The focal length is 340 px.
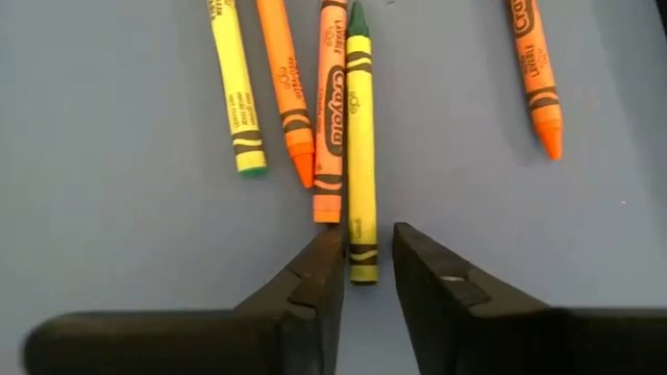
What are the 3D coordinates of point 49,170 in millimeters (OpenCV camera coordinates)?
(-77, -4, 91)

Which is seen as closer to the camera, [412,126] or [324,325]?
[324,325]

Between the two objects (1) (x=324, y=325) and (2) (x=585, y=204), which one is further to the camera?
(2) (x=585, y=204)

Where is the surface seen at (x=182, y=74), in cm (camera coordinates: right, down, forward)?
(-4.3, -3.2, 9.7)

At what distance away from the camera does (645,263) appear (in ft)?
0.357

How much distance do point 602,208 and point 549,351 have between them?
0.308 feet

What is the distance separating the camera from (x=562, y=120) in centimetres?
10.9

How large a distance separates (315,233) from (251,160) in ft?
0.090

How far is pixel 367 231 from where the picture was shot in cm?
9.4

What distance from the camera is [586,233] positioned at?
0.107 m

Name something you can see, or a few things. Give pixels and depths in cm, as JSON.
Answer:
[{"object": "yellow-green crayon", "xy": [359, 146], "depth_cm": 9.6}]

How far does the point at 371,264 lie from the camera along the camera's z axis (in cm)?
9.4

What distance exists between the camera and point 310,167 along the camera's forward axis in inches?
3.77

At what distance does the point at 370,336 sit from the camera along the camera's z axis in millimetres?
97

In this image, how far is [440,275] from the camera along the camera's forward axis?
70 millimetres

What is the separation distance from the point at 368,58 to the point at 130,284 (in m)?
0.092

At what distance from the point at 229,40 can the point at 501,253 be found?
0.102m
